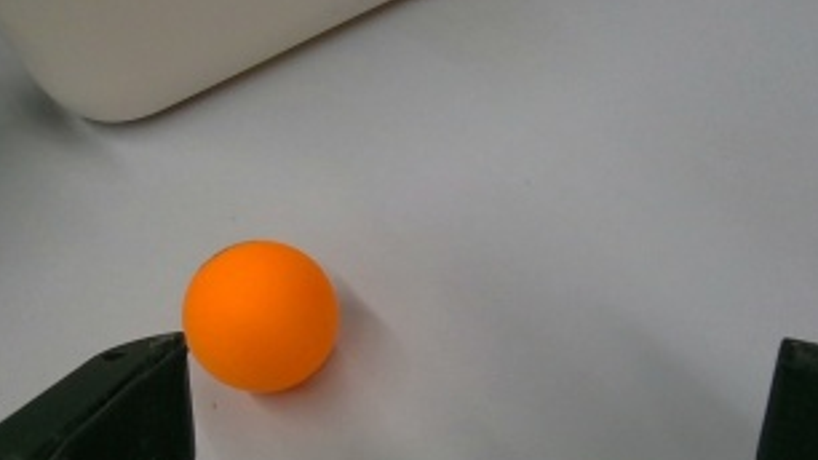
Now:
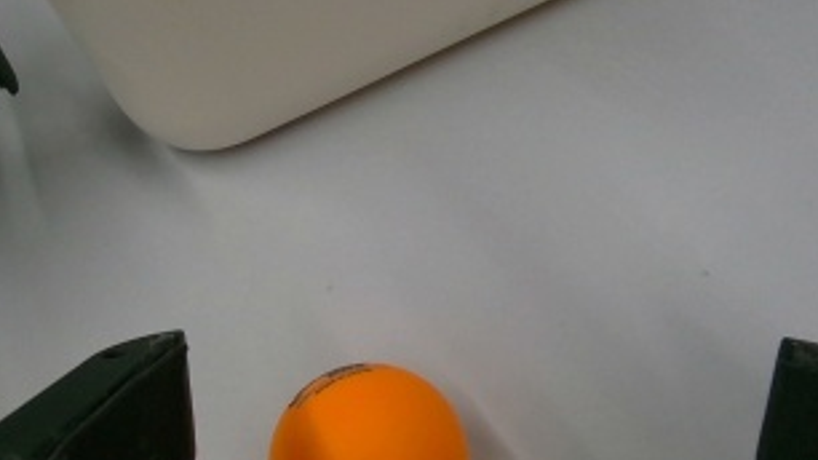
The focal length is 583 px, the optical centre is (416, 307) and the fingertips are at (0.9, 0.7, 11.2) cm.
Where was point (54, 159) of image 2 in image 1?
out of view
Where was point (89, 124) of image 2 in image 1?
[7, 105]
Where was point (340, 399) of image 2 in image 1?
[234, 265]
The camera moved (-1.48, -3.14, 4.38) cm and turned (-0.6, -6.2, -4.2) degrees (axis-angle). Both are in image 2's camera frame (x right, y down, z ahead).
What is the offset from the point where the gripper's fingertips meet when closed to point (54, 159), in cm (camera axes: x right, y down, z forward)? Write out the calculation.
Match in image 1: out of view, so can't triangulate
Depth ≈ 22.4 cm
Right of the camera = (x - centre x) · depth / focal length = (54 - 416) · 22.4 / 583 = -13.9 cm
Down from the camera = (y - centre y) · depth / focal length = (159 - 307) · 22.4 / 583 = -5.7 cm
Offset = (right, down, depth) - fingertips = (-13.9, -5.7, 22.4) - (0.9, 0.7, 11.2) = (-14.8, -6.4, 11.2) cm
Between the fingers? no
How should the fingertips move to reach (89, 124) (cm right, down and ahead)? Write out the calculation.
Match in image 1: (7, 105)
Lens distortion: small
Without the rotation = (7, 105) rotated by (0.6, 6.2, 4.2) degrees = (108, 86)
Shift in y = 86 - 124 = -38 px
Pixels from centre = 86 - 307 = -221 px
Depth = (focal length · move down - pixels from centre · move ahead) / shift = (583 · (-3.14) - (-221) · 4.38) / (-38) = (-1830.62 - (-967.98)) / (-38) = -862.64 / (-38) = 22.7 cm
Right of the camera = (x - centre x) · depth / focal length = (89 - 416) · 22.7 / 583 = -12.7 cm
Down from the camera = (y - centre y) · depth / focal length = (124 - 307) · 22.7 / 583 = -7.1 cm
Offset = (right, down, depth) - fingertips = (-12.7, -7.1, 22.7) - (0.9, 0.7, 11.2) = (-13.6, -7.8, 11.5) cm
Between the fingers? no
